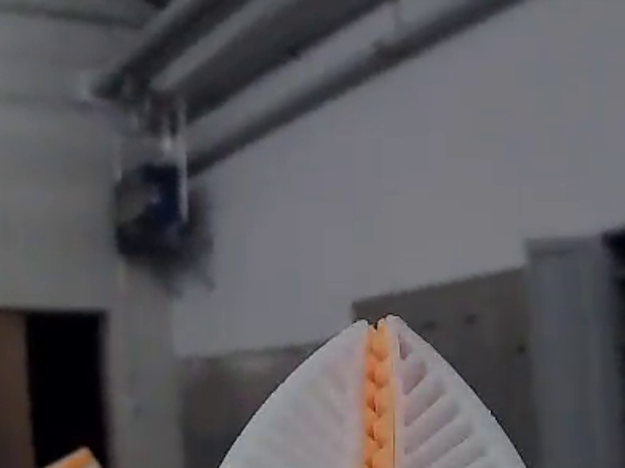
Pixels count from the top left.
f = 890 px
<question>Estimate how far from the lens the surface at (117, 446) is. Report lengths in m. Digits only.</question>
<answer>7.78</answer>
<question>I need to know if the surface at (566, 246) is closer than 3 metres to the camera. Answer yes or no.</question>
<answer>no</answer>
<question>Can you measure the surface at (517, 184) to the surface at (144, 160)? Report lengths in m. Digits only.</question>
<answer>4.06</answer>
<question>Depth to the surface at (517, 184), please. Report lengths in m. Digits only.</question>
<answer>5.20</answer>
<question>Out of the surface at (414, 251) and the surface at (144, 160), which one is the farther away?</question>
<answer>surface at (144, 160)</answer>
